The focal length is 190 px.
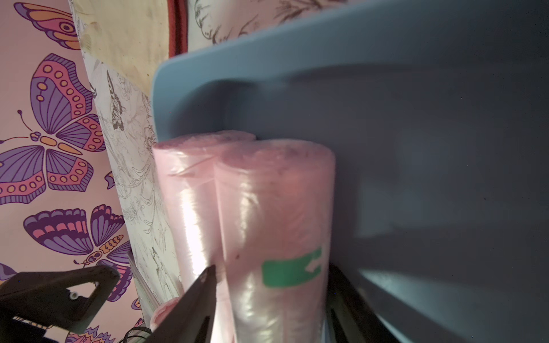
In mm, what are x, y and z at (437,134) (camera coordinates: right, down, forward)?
(53, -10, 61)

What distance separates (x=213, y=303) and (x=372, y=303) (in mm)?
74

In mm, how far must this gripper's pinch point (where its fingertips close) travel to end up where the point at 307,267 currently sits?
36

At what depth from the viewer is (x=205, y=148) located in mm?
81

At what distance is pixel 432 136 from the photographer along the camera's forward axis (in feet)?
0.204

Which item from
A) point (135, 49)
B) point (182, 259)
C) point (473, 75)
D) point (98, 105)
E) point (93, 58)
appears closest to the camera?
point (473, 75)

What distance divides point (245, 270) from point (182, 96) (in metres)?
0.082

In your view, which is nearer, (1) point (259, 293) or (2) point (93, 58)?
(1) point (259, 293)

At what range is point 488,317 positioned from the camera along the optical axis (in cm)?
6.4

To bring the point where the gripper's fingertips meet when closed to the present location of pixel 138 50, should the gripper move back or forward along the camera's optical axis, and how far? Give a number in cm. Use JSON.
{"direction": "forward", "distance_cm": 7.7}

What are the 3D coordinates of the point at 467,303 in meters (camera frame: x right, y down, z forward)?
(0.068, 0.044, 0.067)

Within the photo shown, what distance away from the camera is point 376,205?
0.257 feet

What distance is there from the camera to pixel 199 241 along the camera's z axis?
0.089 metres

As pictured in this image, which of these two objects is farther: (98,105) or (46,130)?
(46,130)

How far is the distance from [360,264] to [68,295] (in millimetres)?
206

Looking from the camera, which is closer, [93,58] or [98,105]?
[93,58]

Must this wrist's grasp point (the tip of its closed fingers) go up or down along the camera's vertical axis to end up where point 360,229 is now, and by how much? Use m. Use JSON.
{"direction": "up", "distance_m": 0.026}

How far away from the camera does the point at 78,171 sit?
1.429ft

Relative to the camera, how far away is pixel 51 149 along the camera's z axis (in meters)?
0.394

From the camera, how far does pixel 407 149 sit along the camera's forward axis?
0.221ft

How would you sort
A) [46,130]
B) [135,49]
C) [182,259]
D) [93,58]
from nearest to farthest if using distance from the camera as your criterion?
1. [182,259]
2. [135,49]
3. [93,58]
4. [46,130]

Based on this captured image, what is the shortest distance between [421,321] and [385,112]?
0.261 ft

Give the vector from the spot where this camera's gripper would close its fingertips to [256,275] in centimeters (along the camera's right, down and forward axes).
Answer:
(-0.5, -1.6, -2.9)

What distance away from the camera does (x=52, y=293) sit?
13.8 cm

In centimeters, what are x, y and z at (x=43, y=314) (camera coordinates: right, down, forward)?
(-16.4, 9.9, 14.0)

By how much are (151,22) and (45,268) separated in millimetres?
595
